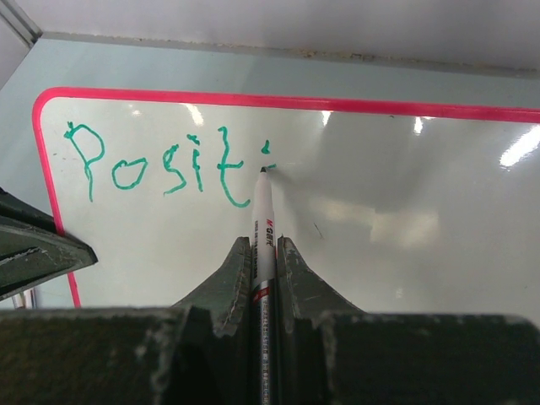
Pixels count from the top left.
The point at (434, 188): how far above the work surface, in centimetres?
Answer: 20.2 cm.
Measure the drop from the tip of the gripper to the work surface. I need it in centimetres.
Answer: 23.8 cm.
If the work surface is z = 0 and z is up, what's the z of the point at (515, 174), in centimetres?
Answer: 20.6 cm.
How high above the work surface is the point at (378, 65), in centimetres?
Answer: 0.0 cm.
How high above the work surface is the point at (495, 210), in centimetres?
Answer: 19.1 cm.
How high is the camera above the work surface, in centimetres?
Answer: 37.8 cm.
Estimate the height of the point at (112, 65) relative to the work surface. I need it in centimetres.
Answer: 0.0 cm.
